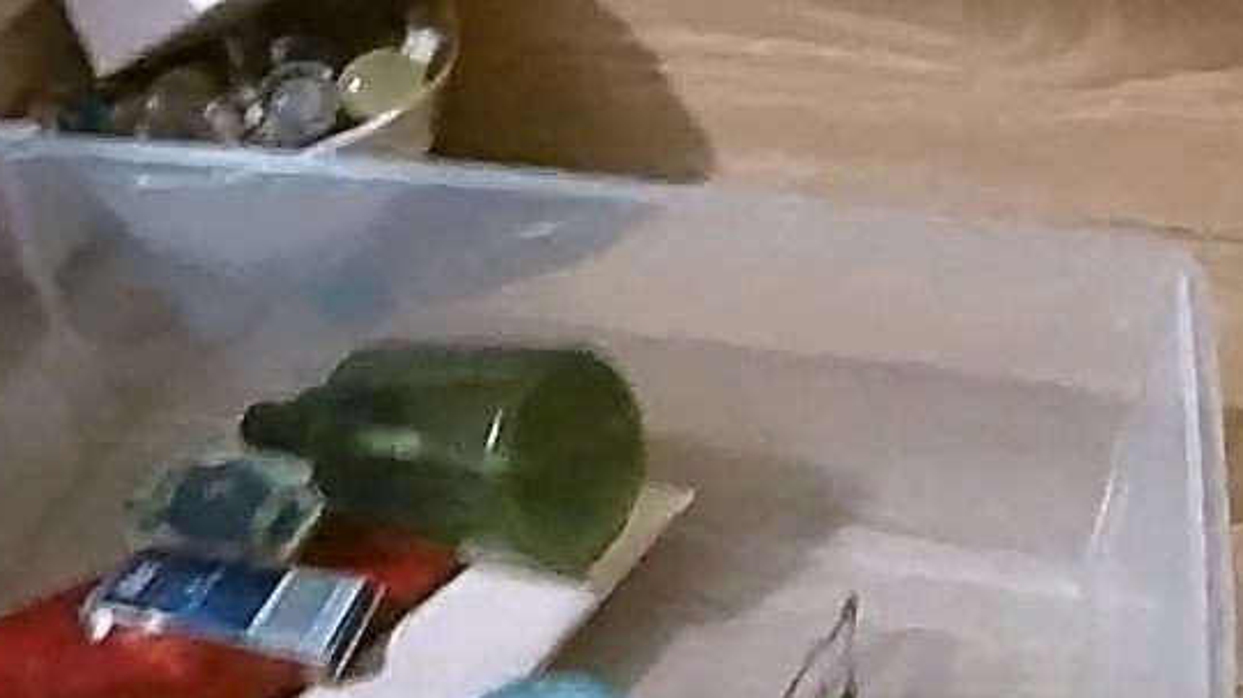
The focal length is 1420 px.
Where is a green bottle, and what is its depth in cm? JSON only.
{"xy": [512, 450], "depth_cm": 24.7}
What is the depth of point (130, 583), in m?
0.26
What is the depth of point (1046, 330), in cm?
24.8
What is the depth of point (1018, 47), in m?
0.35
